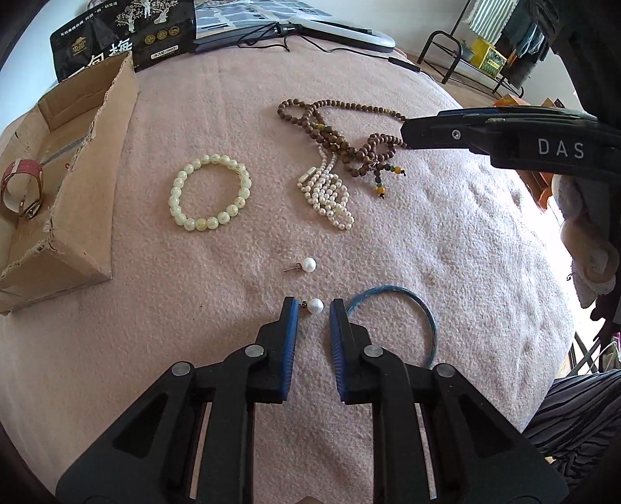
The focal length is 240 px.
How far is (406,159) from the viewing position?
0.668 ft

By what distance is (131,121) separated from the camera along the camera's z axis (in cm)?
16.8

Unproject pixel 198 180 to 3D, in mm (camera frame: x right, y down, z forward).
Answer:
(-80, -45, 152)

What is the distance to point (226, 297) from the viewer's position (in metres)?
0.125

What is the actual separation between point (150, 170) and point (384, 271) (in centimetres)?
18.7

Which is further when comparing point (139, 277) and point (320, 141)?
point (320, 141)

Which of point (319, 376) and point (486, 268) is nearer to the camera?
point (319, 376)

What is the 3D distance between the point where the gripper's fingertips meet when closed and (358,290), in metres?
0.032

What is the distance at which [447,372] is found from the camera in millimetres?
62

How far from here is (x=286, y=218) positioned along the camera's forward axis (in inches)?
5.98

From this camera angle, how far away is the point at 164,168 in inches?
5.95

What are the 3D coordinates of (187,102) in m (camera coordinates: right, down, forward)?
(-0.127, -0.146, 0.190)

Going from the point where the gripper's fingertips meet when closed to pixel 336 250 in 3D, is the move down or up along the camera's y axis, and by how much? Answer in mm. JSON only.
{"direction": "up", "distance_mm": 31}

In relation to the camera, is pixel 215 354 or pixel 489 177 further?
pixel 489 177

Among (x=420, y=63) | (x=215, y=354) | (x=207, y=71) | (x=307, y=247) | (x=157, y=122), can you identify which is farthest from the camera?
(x=420, y=63)

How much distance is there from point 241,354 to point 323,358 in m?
0.061

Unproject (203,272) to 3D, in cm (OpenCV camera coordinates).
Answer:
(-6.2, 1.6, 12.8)

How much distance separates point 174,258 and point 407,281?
150mm

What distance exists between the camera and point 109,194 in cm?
12.2

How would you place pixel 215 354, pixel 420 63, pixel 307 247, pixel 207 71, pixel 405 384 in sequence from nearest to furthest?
1. pixel 405 384
2. pixel 215 354
3. pixel 307 247
4. pixel 207 71
5. pixel 420 63

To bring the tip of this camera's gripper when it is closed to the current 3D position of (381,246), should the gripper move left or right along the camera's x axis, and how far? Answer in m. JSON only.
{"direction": "right", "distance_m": 0.047}

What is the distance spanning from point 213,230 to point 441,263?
163mm

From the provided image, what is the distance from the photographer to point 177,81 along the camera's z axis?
208 mm

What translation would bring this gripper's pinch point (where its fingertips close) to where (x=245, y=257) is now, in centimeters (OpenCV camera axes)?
(-3.8, -2.7, 0.6)

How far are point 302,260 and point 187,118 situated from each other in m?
0.172

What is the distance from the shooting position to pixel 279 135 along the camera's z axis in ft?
0.606

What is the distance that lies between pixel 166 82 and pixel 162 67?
0.072 meters
